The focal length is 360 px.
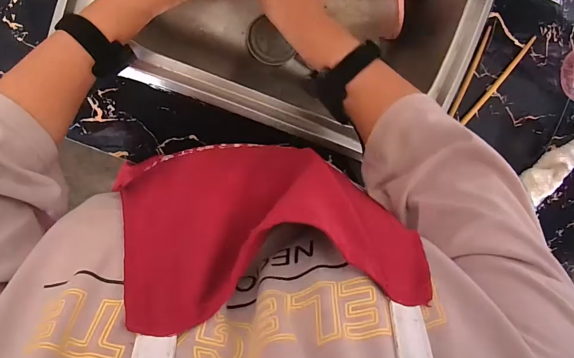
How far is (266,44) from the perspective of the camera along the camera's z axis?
1.729ft

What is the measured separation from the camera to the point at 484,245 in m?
0.205

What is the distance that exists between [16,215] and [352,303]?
229mm

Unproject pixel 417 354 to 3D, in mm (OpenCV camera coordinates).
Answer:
(64, 84, 151)

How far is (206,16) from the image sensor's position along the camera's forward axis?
1.719 feet

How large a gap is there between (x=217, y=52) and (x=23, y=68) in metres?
0.346

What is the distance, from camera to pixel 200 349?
155 millimetres

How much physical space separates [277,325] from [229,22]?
500mm

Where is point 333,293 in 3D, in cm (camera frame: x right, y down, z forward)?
(2.4, 5.8, 17.7)

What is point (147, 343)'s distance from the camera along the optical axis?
0.484 feet

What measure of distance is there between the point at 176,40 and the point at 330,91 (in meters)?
0.271

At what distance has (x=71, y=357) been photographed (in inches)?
5.07

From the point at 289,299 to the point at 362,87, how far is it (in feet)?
0.717

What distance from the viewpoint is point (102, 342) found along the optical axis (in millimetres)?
141

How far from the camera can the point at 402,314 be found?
17.0 cm

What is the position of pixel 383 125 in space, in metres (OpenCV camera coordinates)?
(0.085, -0.046, 0.309)

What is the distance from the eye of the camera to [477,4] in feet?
1.282
